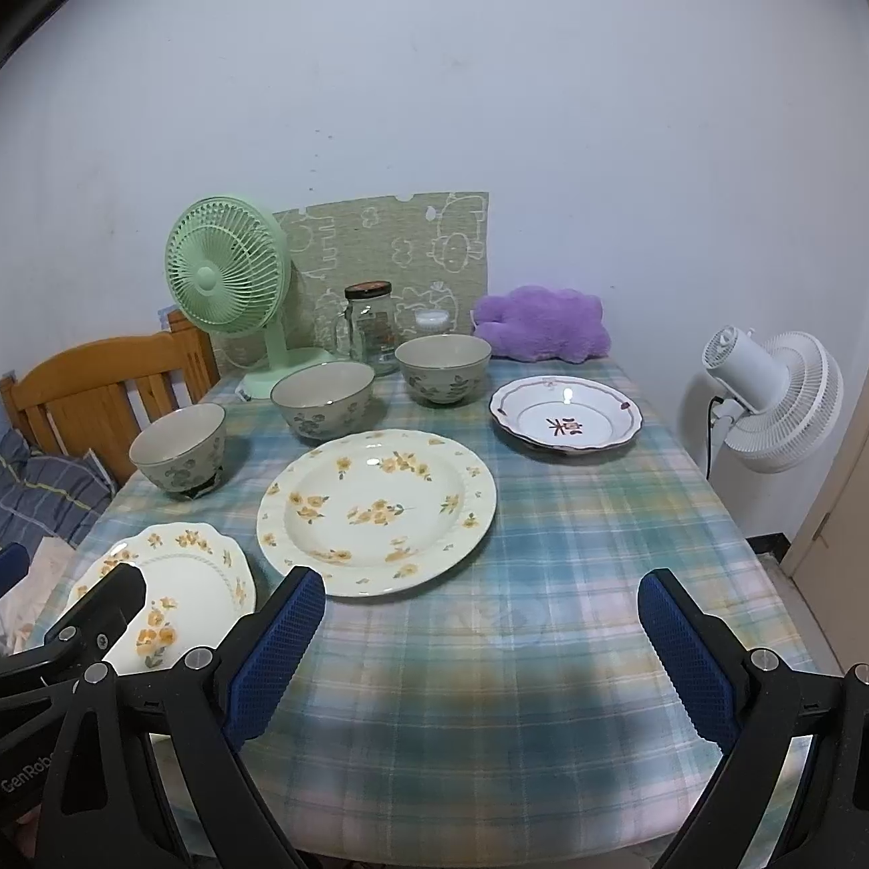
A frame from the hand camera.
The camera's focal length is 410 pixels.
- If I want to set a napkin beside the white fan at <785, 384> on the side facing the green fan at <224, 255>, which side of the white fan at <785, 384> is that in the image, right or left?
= left
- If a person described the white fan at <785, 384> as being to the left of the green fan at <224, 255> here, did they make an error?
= yes
